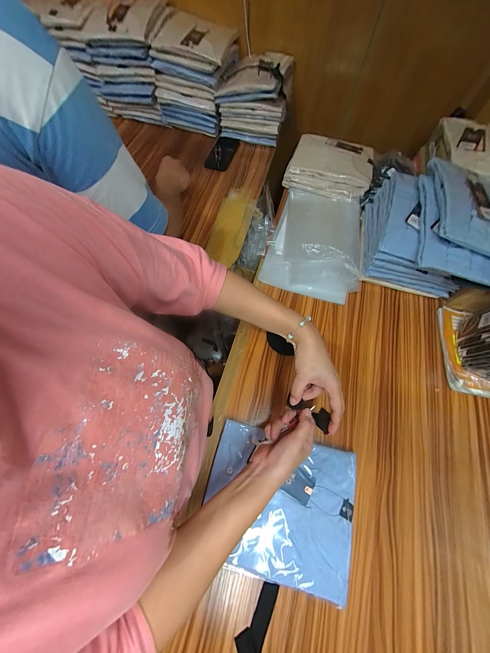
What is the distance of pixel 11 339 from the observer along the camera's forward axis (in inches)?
5.42

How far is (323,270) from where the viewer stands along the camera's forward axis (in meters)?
0.615

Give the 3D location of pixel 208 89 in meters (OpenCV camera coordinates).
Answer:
(-0.124, -0.792, 0.778)

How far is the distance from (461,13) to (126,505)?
1.449m

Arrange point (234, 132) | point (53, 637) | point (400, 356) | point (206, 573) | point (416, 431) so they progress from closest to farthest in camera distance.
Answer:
point (53, 637) < point (206, 573) < point (416, 431) < point (400, 356) < point (234, 132)

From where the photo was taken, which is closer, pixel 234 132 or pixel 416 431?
pixel 416 431

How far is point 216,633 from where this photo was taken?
1.173ft

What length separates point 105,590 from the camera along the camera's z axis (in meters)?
0.161

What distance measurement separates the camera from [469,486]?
1.449ft

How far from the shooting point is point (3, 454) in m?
0.127

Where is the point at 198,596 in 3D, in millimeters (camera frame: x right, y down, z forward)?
(-50, 289, 249)

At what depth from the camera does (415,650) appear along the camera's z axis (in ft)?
1.143

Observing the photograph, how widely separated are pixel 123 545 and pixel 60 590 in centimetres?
4.1

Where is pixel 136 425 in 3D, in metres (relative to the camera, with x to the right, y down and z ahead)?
(-0.094, 0.086, 0.203)

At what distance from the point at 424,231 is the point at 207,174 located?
0.683 m

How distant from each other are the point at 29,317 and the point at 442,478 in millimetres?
664

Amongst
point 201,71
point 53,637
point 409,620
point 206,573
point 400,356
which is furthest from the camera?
point 201,71

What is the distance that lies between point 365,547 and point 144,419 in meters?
0.460

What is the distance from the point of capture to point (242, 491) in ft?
0.991

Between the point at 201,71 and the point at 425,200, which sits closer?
the point at 425,200

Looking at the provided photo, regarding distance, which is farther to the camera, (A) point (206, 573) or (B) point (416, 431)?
(B) point (416, 431)

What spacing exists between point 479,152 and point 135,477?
0.971 m

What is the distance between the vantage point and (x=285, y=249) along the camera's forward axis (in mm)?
669
